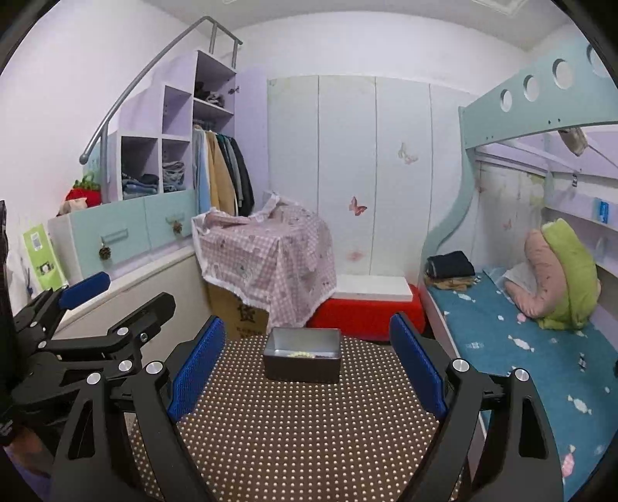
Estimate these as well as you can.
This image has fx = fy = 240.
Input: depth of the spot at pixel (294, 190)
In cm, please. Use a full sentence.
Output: The depth of the spot at pixel (294, 190) is 166 centimeters.
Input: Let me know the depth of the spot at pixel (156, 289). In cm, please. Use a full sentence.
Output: The depth at the spot at pixel (156, 289) is 85 centimeters.
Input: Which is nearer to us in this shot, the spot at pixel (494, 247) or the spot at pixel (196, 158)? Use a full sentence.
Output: Of the two, the spot at pixel (494, 247) and the spot at pixel (196, 158), the one nearest the camera is the spot at pixel (196, 158).
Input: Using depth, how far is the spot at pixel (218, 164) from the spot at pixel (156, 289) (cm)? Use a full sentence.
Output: From the spot at pixel (218, 164) to the spot at pixel (156, 289) it is 79 centimeters.
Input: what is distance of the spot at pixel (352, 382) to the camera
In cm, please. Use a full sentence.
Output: Seen from the camera, the spot at pixel (352, 382) lies at a depth of 41 centimeters.
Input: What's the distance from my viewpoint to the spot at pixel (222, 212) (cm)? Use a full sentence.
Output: Relative to the camera, the spot at pixel (222, 212) sits at a depth of 118 centimeters.
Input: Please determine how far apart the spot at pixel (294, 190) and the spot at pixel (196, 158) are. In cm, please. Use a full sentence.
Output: Measured point to point, the spot at pixel (294, 190) and the spot at pixel (196, 158) are 74 centimeters apart.
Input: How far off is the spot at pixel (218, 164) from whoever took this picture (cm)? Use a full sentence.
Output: The depth at the spot at pixel (218, 164) is 124 centimeters.
